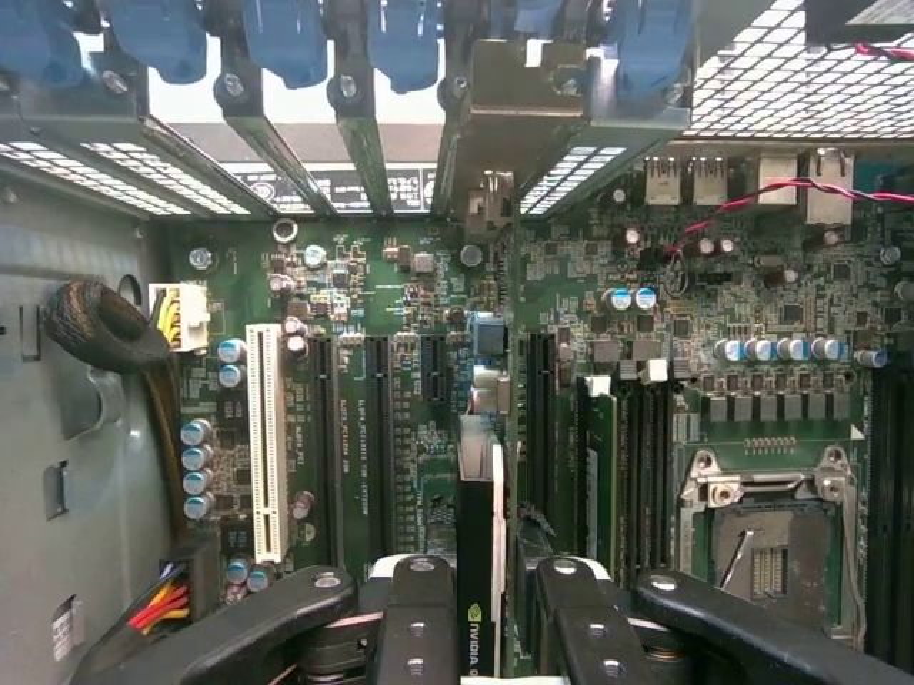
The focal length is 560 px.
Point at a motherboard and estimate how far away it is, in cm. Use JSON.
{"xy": [671, 388], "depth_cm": 21.1}
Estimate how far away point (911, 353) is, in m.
0.220
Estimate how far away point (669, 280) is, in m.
0.219
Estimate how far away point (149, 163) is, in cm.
12.8
